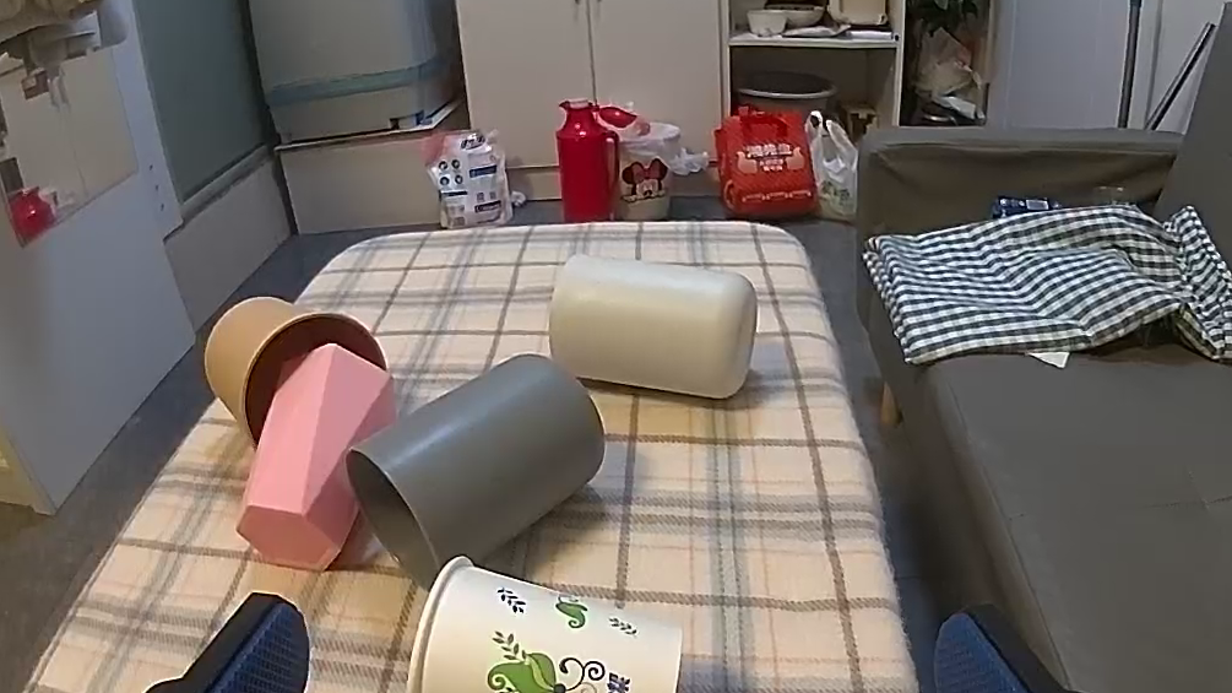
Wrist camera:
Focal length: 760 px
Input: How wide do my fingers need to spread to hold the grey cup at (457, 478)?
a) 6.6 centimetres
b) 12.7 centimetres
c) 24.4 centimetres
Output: a
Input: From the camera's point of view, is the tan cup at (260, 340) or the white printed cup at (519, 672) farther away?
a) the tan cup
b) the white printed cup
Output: a
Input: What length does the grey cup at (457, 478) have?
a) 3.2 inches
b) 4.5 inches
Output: b
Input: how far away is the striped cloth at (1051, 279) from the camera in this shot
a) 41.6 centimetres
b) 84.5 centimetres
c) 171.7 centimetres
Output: b
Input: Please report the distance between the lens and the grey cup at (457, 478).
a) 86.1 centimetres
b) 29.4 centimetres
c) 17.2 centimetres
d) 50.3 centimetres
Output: b
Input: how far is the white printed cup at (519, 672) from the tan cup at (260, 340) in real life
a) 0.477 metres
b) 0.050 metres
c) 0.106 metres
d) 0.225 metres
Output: d
